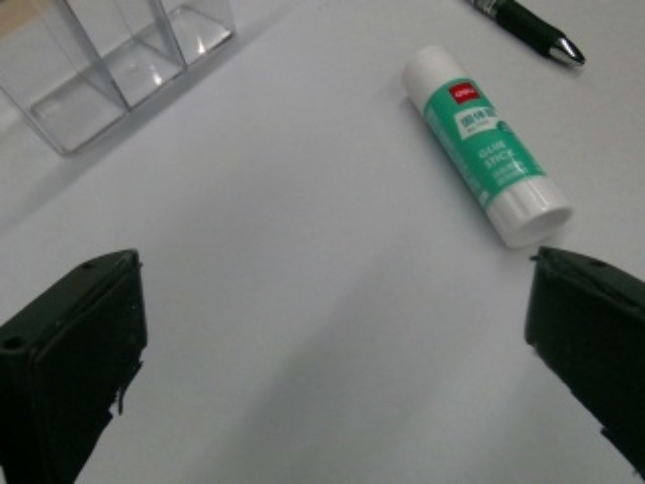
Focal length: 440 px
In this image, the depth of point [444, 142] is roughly 18.8cm.
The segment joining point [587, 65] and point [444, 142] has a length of 9.7cm.
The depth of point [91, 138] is 22.8cm.
